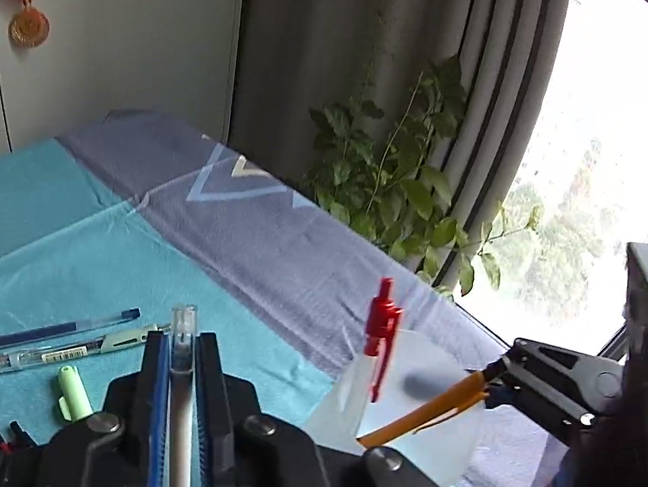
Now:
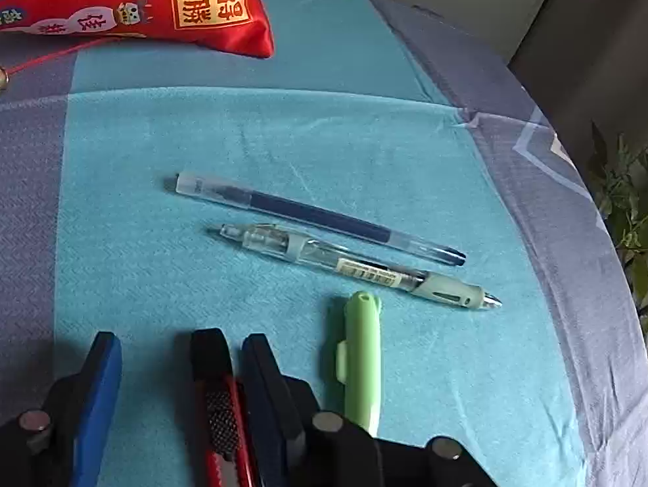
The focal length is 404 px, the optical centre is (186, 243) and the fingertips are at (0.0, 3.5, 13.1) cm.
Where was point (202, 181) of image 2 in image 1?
out of view
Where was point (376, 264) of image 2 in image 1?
[69, 347]
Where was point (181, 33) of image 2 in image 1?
out of view
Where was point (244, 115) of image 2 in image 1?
out of view
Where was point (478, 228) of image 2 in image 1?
[154, 282]
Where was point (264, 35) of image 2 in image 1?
out of view
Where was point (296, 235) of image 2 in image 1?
[14, 354]
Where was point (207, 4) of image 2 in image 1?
out of view
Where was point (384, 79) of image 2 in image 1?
[65, 210]
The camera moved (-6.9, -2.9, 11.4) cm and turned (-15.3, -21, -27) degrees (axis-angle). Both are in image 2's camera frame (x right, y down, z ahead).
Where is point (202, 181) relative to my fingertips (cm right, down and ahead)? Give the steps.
Same point in image 1: out of view, so can't triangulate
Estimated depth ≈ 17.0 cm
Right of the camera = (x − centre x) × depth / focal length = (202 − 186) × 17.0 / 404 = 0.7 cm
Down from the camera = (y − centre y) × depth / focal length = (181 − 243) × 17.0 / 404 = -2.6 cm
Offset = (right, down, depth) − fingertips = (0.7, -2.6, 17.0) − (0.0, 3.5, 13.1) = (0.7, -6.1, 3.9) cm
Would closing now pinch that exact spot? no
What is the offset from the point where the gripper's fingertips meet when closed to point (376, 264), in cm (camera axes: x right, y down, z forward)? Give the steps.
Same point in image 1: (69, 347)
Lens distortion: too large to triangulate
Estimated depth ≈ 15.4 cm
Right of the camera ≈ 7.9 cm
Down from the camera ≈ 0.9 cm
Offset = (right, down, depth) − fingertips = (7.9, 0.9, 15.4) − (0.0, 3.5, 13.1) = (7.9, -2.6, 2.3) cm
Would closing now pinch that exact spot? no
